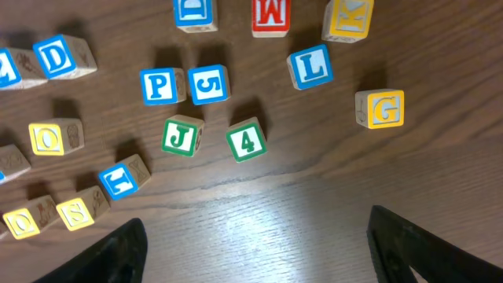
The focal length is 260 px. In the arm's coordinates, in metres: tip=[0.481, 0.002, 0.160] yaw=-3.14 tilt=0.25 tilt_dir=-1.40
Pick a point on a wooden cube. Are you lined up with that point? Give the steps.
Wooden cube: pixel (81, 209)
Spot straight below the gripper: (256, 151)
Error right in the image: about -0.173 m
Error up in the image: about -0.063 m
Image right, in the arm's axes = (cos(yaw), sin(yaw)) = (cos(-3.14), sin(-3.14)) = (-1.000, -0.002)
Image up, in the arm's axes = (-sin(yaw), cos(yaw)) = (0.002, -1.000)
Move = error right * image right + error up * image up = -0.173 * (-1.000, -0.002) + (-0.063) * (0.002, -1.000) = (0.173, 0.063) m
Target = tip + move = (0.481, 0.002) + (0.173, 0.063) = (0.654, 0.065) m
Length of the move = sqrt(0.173^2 + 0.063^2) = 0.184 m
Lined up (within 0.02 m)? 0.184 >= 0.02, so no
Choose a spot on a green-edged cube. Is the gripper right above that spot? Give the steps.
Green-edged cube: pixel (184, 126)
Spot straight below the gripper: (256, 151)
Error right in the image: about -0.064 m
Error up in the image: about 0.022 m
Image right, in the arm's axes = (cos(yaw), sin(yaw)) = (cos(-3.14), sin(-3.14)) = (-1.000, -0.002)
Image up, in the arm's axes = (-sin(yaw), cos(yaw)) = (0.002, -1.000)
Move = error right * image right + error up * image up = -0.064 * (-1.000, -0.002) + 0.022 * (0.002, -1.000) = (0.064, -0.022) m
Target = tip + move = (0.481, 0.002) + (0.064, -0.022) = (0.545, -0.020) m
Length of the move = sqrt(0.064^2 + (-0.022)^2) = 0.068 m
Lined up (within 0.02 m)? 0.068 >= 0.02, so no
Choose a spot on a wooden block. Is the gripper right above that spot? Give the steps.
Wooden block: pixel (56, 134)
Spot straight below the gripper: (256, 151)
Error right in the image: about -0.184 m
Error up in the image: about 0.014 m
Image right, in the arm's axes = (cos(yaw), sin(yaw)) = (cos(-3.14), sin(-3.14)) = (-1.000, -0.002)
Image up, in the arm's axes = (-sin(yaw), cos(yaw)) = (0.002, -1.000)
Move = error right * image right + error up * image up = -0.184 * (-1.000, -0.002) + 0.014 * (0.002, -1.000) = (0.184, -0.014) m
Target = tip + move = (0.481, 0.002) + (0.184, -0.014) = (0.665, -0.012) m
Length of the move = sqrt(0.184^2 + (-0.014)^2) = 0.185 m
Lined up (within 0.02 m)? 0.185 >= 0.02, so no
